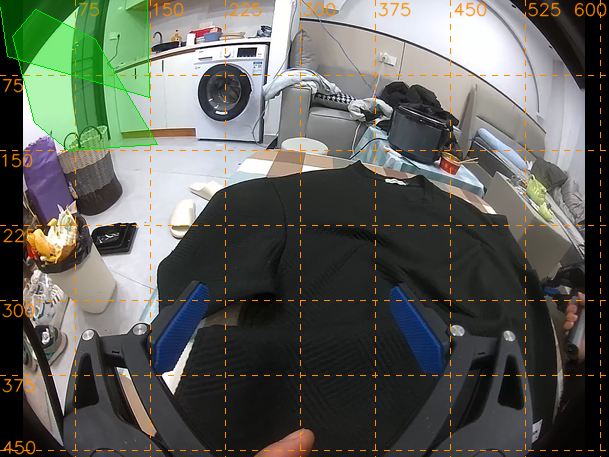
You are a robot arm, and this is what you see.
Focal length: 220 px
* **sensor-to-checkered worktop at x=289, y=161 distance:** 0.56 m
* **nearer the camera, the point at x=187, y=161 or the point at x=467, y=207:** the point at x=467, y=207
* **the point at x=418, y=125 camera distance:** 0.89 m
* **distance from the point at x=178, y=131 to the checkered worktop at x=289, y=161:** 2.14 m
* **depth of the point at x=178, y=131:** 2.02 m
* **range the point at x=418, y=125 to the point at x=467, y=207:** 0.63 m
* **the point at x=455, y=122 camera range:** 1.52 m
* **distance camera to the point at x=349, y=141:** 1.60 m
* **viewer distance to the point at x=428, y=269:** 0.29 m
